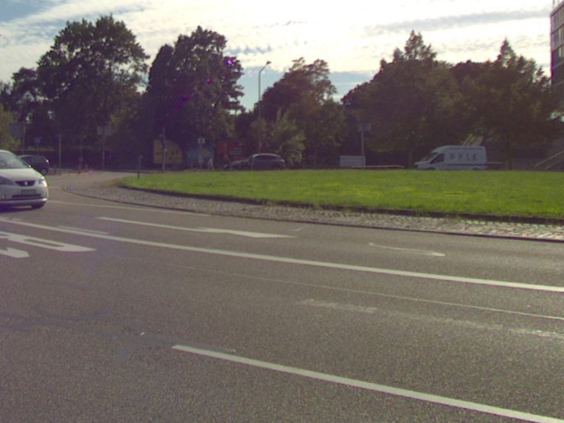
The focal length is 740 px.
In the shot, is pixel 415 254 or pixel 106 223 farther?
pixel 106 223

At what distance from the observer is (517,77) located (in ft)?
239

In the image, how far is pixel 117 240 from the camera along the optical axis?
1167 centimetres

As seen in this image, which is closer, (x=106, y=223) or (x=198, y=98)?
(x=106, y=223)

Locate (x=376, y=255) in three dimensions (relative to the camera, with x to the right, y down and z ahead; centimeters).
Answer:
(124, 56, 1071)

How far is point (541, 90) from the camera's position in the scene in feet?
239

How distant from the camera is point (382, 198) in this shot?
63.1 ft

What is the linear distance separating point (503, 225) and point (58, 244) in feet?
25.9

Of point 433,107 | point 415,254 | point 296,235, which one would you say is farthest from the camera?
point 433,107

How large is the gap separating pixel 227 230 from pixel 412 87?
61.4 m

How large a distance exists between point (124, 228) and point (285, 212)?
13.5 feet

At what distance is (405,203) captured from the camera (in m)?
16.9

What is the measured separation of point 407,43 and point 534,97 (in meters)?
11.9

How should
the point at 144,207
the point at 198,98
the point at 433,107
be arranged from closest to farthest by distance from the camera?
1. the point at 144,207
2. the point at 433,107
3. the point at 198,98

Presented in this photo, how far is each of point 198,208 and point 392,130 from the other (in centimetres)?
5583

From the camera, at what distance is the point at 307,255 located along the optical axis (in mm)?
10494

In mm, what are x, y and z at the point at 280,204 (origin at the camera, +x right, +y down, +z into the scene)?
(-83, -176, 17615)

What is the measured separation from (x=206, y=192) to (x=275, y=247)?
9883 mm

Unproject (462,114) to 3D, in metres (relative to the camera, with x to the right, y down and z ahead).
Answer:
(16.66, -9.13, 74.81)

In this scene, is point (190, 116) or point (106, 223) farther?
point (190, 116)

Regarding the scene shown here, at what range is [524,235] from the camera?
42.4ft

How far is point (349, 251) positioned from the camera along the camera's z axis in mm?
10961

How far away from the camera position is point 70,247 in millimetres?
10886
